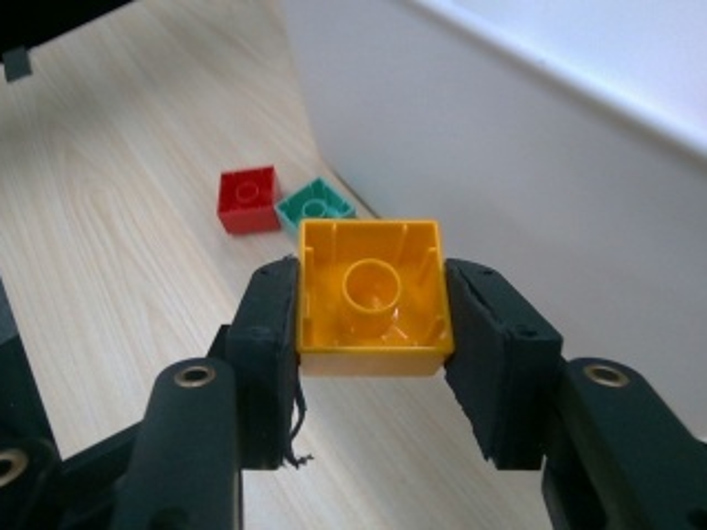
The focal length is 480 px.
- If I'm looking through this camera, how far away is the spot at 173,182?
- It's roughly 30.3 centimeters from the lens.
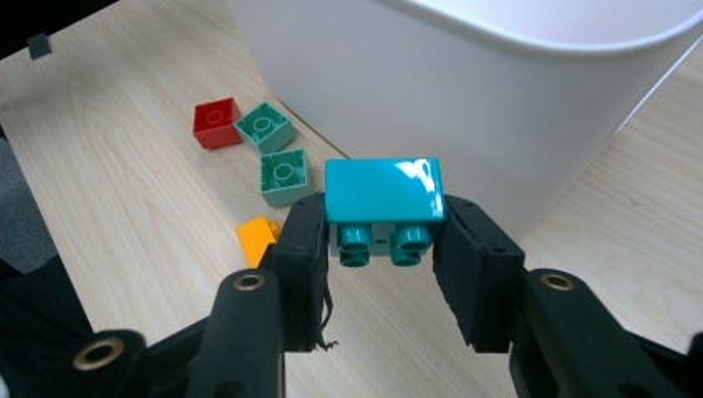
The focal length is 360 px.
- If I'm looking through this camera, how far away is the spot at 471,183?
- It's roughly 16.2 centimeters from the lens.
